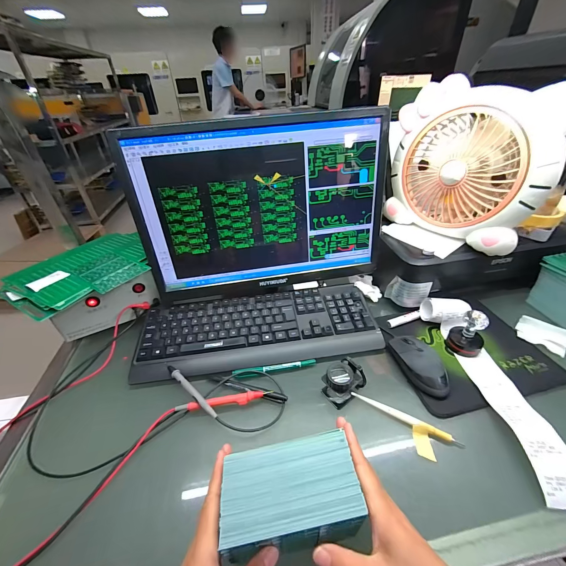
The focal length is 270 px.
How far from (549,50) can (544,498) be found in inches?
85.29

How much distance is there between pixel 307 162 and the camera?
1.488ft

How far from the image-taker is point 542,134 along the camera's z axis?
38.9cm

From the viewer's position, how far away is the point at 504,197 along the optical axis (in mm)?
441

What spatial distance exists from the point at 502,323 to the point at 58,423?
77.0cm

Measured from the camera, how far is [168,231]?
0.472 m

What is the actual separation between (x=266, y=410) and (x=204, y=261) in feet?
2.118

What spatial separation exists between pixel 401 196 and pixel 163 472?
2.057 feet

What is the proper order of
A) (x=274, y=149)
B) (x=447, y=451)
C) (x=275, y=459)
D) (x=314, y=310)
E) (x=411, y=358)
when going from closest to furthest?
(x=275, y=459), (x=447, y=451), (x=411, y=358), (x=314, y=310), (x=274, y=149)

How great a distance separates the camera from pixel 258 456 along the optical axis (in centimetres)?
27.5

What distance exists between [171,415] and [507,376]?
1.701 feet

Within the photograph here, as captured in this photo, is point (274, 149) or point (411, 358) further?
point (274, 149)

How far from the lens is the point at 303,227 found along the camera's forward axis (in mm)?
504

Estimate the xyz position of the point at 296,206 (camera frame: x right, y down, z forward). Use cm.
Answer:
(2.4, -13.7, 48.4)

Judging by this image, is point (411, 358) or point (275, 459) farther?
point (411, 358)

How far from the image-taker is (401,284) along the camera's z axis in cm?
53.4

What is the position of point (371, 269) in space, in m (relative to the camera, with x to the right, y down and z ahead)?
(0.185, -0.029, 0.566)

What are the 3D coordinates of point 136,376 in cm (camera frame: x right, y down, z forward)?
(-24.3, 15.6, 44.7)

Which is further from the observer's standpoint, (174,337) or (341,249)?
(341,249)

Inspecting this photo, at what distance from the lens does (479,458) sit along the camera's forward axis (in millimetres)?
337

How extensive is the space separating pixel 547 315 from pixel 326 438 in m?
0.541

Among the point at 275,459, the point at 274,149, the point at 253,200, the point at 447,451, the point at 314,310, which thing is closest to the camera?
the point at 275,459

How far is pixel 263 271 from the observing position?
541 millimetres
